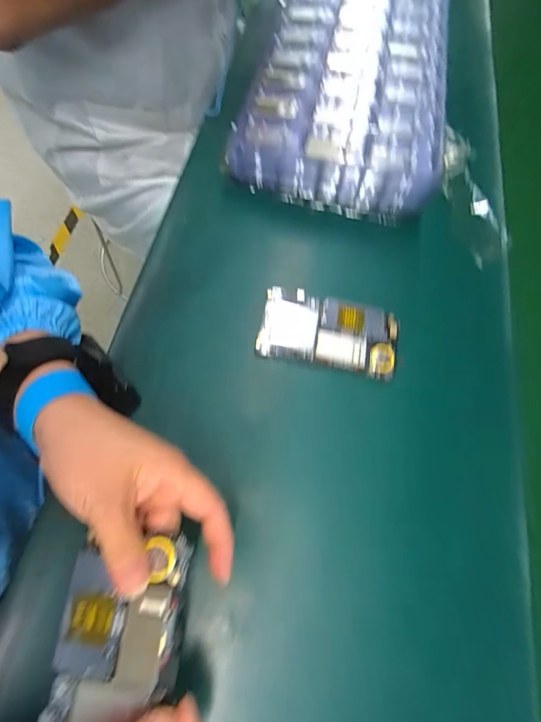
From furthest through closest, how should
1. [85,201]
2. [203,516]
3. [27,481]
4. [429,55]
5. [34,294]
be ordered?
[85,201], [429,55], [27,481], [34,294], [203,516]

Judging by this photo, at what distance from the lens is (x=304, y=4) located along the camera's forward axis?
477 millimetres

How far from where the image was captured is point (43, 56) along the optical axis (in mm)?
436

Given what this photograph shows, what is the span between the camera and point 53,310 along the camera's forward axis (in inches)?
10.55

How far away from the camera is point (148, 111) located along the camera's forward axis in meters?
0.533

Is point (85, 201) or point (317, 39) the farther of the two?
point (85, 201)

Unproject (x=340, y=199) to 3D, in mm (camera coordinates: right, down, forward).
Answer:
(73, -172, 399)

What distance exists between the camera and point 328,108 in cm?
40.2

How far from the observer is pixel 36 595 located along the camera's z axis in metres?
0.275

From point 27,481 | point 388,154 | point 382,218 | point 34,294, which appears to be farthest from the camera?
point 382,218

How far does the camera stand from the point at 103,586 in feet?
0.711

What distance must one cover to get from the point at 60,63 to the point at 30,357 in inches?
17.66

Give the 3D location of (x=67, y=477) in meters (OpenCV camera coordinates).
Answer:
(-0.114, 0.064, 0.211)

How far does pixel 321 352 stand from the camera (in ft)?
1.133

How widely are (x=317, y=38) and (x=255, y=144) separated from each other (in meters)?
0.198

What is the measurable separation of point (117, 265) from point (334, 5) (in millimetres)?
872

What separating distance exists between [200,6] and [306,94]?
0.604ft

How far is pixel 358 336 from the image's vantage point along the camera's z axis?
1.160ft

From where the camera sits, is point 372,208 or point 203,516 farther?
point 372,208

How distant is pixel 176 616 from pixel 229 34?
2.287 ft

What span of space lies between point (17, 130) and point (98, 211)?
1.222 meters

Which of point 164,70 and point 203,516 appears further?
point 164,70

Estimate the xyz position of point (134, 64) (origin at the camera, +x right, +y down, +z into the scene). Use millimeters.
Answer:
(-180, -393, 474)
